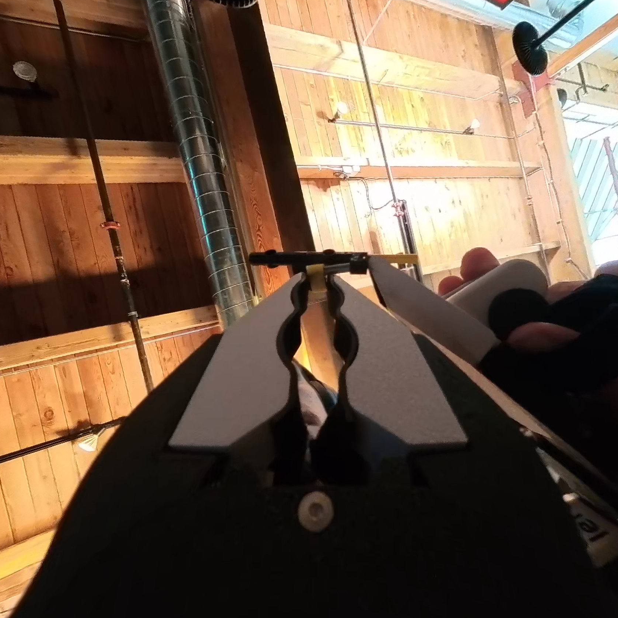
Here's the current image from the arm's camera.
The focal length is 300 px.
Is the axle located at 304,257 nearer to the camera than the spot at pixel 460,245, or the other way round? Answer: The axle located at 304,257.
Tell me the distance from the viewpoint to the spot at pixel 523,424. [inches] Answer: 4.9 in.
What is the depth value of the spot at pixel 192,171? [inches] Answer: 75.3 in.
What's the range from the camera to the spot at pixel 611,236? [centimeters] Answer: 464.3 cm.
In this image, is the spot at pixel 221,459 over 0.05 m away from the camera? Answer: Yes.
